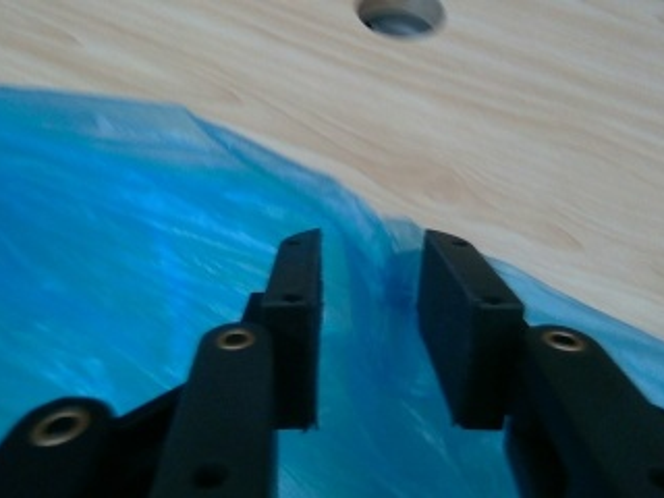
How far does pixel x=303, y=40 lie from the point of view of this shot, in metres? Roughly 0.236 m
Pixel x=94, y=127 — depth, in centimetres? Roughly 20.1 cm
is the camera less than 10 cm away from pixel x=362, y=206 No
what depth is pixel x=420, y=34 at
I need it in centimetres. Roughly 24.1 cm
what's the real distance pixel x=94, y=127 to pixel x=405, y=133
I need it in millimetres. Roughly 141 mm
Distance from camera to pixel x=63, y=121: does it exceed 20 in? No
